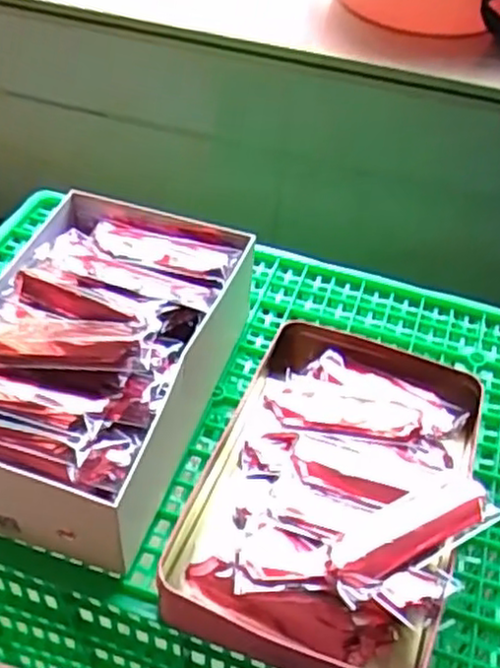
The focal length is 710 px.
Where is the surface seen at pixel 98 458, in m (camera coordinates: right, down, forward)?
(-0.118, 0.097, 0.552)

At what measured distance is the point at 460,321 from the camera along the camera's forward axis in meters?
0.79

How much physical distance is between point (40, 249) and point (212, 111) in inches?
22.69

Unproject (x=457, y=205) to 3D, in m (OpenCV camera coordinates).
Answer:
(0.336, -0.208, 1.155)

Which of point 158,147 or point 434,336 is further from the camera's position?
point 158,147

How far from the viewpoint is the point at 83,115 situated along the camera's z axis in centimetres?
125.8

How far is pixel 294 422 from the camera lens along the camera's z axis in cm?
61.8

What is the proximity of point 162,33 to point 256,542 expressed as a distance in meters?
0.80

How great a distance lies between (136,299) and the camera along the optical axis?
618mm

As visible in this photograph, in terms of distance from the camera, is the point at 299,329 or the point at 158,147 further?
the point at 158,147

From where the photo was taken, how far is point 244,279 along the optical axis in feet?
2.43

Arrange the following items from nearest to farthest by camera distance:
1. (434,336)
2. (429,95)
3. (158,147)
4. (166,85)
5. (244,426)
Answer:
(244,426)
(434,336)
(429,95)
(166,85)
(158,147)

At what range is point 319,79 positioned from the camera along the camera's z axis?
1.03 metres

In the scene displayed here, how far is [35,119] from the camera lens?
4.283 ft

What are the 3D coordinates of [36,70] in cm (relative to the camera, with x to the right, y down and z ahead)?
(-35.8, -44.1, 120.3)

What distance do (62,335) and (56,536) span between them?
16.3cm

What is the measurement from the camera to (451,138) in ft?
3.43

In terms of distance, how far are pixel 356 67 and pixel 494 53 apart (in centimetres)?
20.6

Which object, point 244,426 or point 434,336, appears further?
point 434,336

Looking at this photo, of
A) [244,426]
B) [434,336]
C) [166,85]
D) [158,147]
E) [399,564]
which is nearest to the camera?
[399,564]

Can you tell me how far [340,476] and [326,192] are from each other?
2.442 feet

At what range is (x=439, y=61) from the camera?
1.02 metres

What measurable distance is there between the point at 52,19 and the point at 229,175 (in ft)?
1.24
